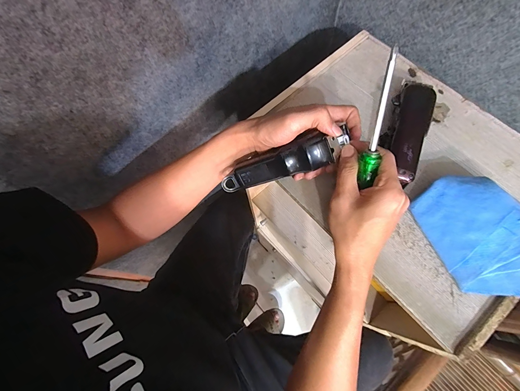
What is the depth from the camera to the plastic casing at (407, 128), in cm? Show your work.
Edges: (431, 86), (402, 185)
Real size across the line of sight: about 14.4 cm
Apparent size = sqrt((431 - 402)^2 + (185 - 86)^2) = 103 px
Focal length: about 260 px
Distance from the camera = focal length * real size / apparent size = 260 * 14.4 / 103 = 36.3 cm
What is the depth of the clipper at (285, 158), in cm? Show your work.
Edges: (221, 187), (349, 136)
Real size across the line of sight: about 18.2 cm
Apparent size = sqrt((349 - 221)^2 + (187 - 136)^2) = 138 px
Distance from the camera = focal length * real size / apparent size = 260 * 18.2 / 138 = 34.3 cm
